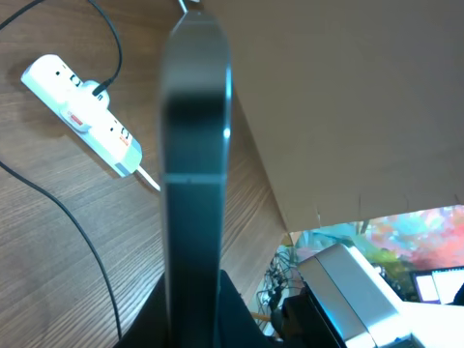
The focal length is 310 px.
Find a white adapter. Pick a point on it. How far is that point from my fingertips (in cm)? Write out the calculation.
Where the fingertips would meet: pixel (194, 285), depth ≈ 9.5 cm
White adapter: pixel (51, 80), depth ≈ 41.8 cm
Ahead = object depth - fingertip depth = 41.8 - 9.5 = 32.3 cm
Right of the fingertips ≈ -19.4 cm
Down from the fingertips ≈ -16.0 cm
Straight-line distance = √(ahead² + right² + down²) = √(32.3² + (-19.4)² + (-16.0)²) = 40.9 cm
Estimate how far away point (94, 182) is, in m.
0.466
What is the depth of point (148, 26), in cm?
66.9
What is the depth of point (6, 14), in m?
0.418
